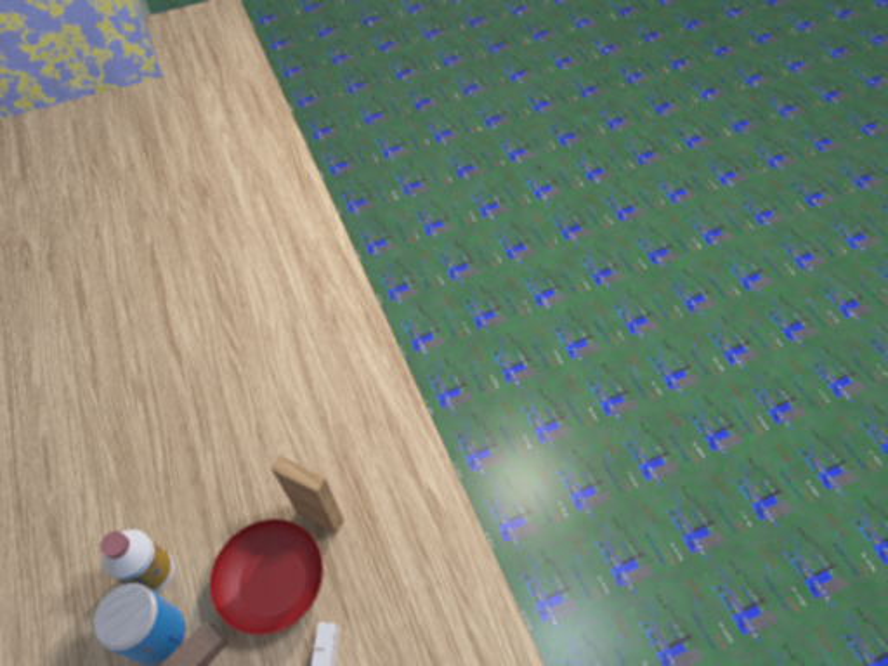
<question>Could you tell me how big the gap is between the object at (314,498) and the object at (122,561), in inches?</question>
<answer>6.8</answer>
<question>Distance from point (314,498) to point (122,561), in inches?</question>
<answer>9.5</answer>
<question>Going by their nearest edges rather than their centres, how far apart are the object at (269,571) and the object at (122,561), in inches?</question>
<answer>2.5</answer>
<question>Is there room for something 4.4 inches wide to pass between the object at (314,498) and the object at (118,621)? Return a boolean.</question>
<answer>True</answer>
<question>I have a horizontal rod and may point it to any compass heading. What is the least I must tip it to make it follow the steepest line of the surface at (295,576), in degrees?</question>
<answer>0</answer>
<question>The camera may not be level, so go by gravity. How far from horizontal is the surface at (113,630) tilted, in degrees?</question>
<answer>0</answer>
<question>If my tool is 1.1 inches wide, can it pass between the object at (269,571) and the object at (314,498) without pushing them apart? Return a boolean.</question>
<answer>False</answer>
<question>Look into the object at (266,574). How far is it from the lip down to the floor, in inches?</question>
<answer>1.3</answer>
